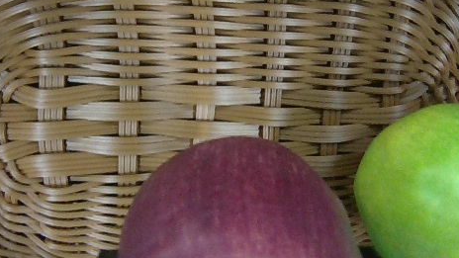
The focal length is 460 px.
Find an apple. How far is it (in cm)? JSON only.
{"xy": [239, 246], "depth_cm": 11.1}
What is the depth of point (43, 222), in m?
0.21
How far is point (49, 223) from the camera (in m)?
0.21
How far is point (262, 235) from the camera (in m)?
0.11
